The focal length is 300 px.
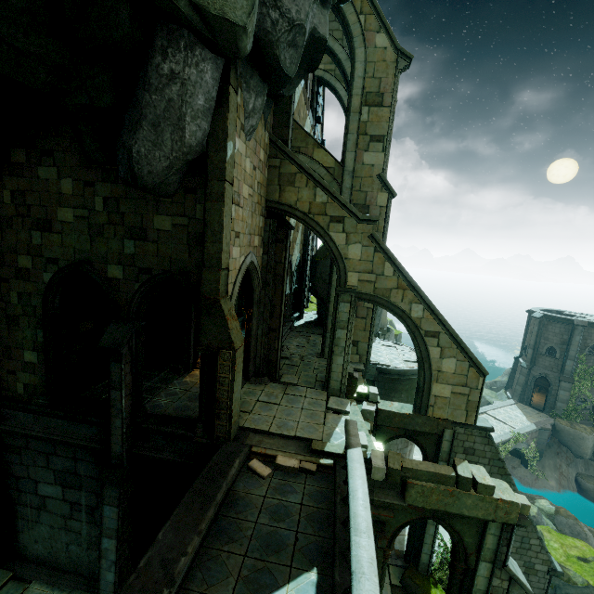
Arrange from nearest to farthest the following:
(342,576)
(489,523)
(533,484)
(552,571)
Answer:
(342,576) → (489,523) → (552,571) → (533,484)

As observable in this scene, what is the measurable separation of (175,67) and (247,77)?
7.33ft

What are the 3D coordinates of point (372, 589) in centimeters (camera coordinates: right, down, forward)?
(102, 393, 399)

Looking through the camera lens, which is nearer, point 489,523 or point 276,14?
point 276,14

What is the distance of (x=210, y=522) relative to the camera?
6.48 m

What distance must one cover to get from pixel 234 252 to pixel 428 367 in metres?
8.94

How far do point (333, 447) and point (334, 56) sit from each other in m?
21.8

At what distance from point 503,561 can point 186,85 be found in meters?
15.6

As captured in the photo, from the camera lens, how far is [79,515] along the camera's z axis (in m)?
10.8

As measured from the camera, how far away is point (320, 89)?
23.9 meters

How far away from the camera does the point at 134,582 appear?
16.1 feet

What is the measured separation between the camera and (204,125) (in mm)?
7844

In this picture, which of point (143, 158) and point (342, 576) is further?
point (143, 158)

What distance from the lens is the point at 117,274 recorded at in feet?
30.1

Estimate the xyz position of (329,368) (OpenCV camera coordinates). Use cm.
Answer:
(140, 302, 1265)

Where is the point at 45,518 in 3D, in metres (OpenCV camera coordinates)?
(-9.41, 8.27, 11.09)

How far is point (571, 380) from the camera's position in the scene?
28.3 m

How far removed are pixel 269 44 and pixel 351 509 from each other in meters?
10.9

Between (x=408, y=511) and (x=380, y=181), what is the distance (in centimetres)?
1389

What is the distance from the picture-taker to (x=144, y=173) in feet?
25.4

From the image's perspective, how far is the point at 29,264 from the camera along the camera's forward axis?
9.62m

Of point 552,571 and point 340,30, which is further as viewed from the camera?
point 340,30

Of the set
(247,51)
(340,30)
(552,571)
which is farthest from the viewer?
(340,30)
